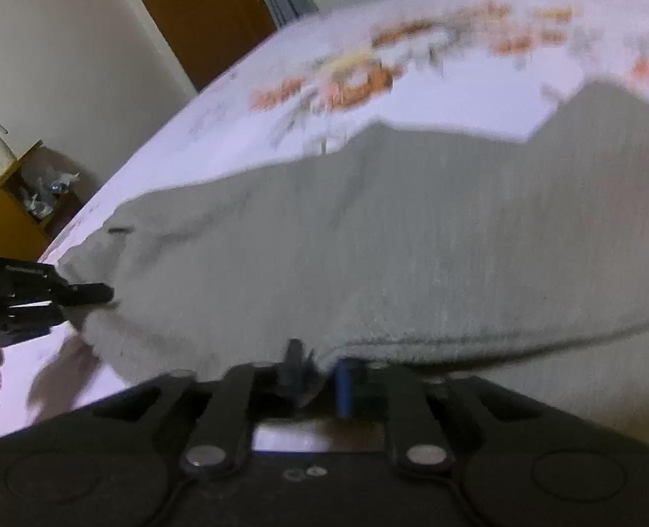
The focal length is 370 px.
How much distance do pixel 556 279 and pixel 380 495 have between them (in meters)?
0.136

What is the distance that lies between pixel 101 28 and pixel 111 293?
2439mm

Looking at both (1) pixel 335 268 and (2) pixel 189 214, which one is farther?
(2) pixel 189 214

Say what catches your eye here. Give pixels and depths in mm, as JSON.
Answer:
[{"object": "pants", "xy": [428, 241], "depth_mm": 187}]

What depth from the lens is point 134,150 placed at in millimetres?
2135

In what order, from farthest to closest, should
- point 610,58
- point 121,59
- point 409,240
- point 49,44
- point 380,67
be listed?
point 121,59 > point 49,44 > point 380,67 > point 610,58 > point 409,240

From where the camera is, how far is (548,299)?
13.9 cm

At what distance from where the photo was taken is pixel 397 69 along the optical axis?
434 mm

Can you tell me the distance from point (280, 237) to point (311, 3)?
6.301 ft

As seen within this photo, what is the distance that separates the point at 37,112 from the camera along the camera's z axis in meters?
1.492

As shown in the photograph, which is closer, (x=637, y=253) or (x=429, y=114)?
(x=637, y=253)

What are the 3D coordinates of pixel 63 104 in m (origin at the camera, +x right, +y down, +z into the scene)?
(-1.505, -0.917, 1.629)

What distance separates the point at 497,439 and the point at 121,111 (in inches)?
100.55

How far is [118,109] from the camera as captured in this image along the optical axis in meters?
1.978

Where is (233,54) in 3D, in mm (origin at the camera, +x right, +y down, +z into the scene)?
(-571, -1316, 2042)

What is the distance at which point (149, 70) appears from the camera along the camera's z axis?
2.110 meters

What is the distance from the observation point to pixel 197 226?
0.304 m

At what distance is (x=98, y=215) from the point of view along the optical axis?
0.524 m
